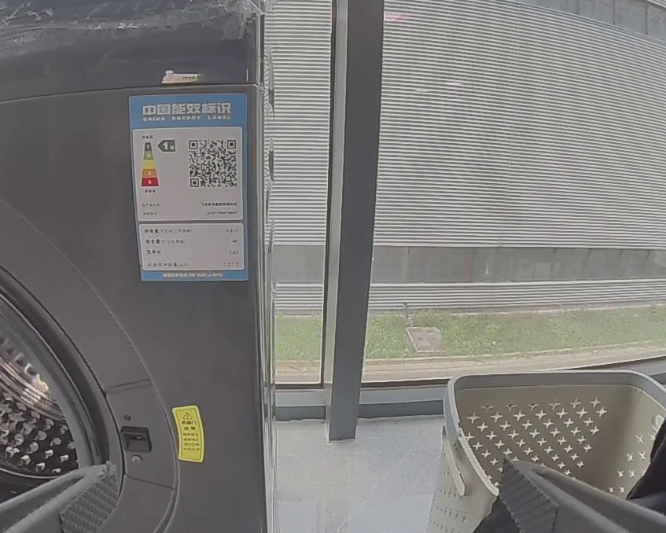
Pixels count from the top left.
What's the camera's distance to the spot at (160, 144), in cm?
21.0 centimetres

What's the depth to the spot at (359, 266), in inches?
31.4 inches

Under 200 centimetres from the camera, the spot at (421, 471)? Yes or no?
yes

